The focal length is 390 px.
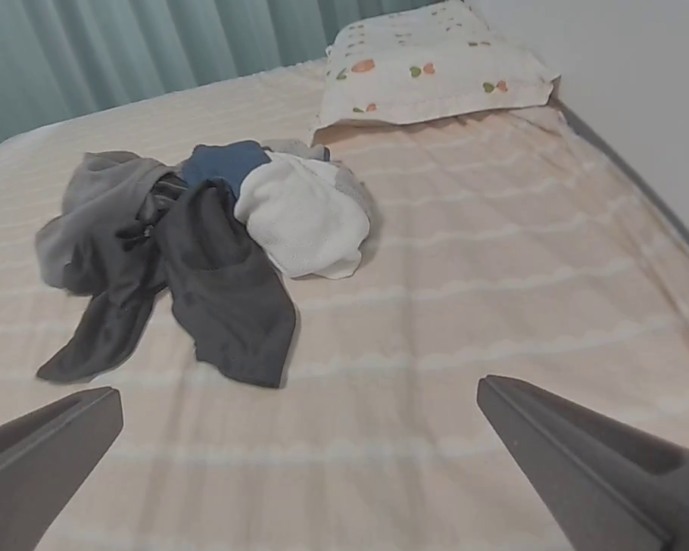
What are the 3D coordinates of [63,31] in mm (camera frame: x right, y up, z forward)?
(-1273, 1071, 1269)

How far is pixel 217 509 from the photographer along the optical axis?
26.8 centimetres

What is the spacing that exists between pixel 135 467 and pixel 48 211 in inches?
25.73

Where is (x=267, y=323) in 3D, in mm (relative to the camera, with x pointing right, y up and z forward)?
(-73, -48, 379)

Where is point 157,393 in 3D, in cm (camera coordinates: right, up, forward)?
(-17.2, -11.8, 34.7)

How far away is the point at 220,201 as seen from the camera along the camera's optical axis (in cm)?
42.8

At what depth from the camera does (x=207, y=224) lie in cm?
41.1

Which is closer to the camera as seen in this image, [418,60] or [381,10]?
[418,60]

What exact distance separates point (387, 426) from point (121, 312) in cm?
30.9

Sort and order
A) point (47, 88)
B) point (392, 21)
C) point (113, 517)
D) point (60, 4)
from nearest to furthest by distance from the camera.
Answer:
point (113, 517), point (392, 21), point (60, 4), point (47, 88)

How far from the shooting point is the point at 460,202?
0.48 meters

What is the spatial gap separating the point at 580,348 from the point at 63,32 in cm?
209.5

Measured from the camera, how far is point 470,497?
254 millimetres

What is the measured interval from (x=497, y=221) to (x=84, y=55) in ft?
6.21

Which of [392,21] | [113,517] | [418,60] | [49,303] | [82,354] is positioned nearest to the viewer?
[113,517]

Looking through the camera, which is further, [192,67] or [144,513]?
[192,67]

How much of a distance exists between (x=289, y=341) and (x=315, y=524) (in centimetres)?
16.0

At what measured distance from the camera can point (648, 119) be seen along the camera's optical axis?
1.154ft

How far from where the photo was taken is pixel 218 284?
396mm

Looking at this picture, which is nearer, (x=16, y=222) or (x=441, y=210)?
(x=441, y=210)

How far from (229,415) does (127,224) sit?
0.31 meters

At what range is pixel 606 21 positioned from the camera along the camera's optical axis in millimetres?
368

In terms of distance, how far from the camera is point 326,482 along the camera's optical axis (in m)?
0.28
